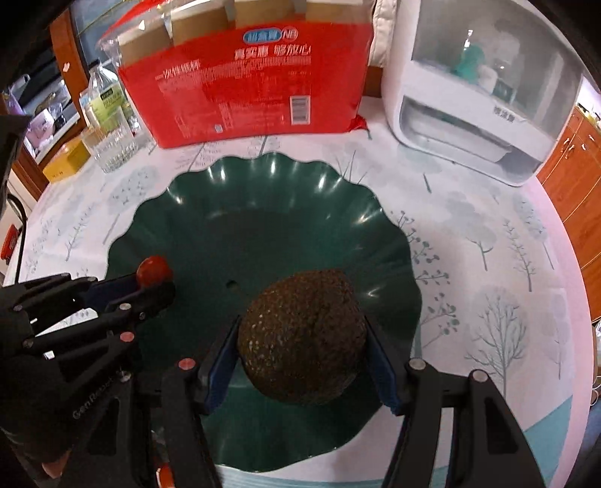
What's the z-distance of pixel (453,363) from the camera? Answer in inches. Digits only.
5.1

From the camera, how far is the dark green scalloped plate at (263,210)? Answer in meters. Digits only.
0.185

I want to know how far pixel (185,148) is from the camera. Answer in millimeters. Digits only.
255

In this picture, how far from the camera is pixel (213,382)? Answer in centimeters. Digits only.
6.7

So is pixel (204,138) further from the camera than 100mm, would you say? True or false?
True.

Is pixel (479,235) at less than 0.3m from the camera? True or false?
True.

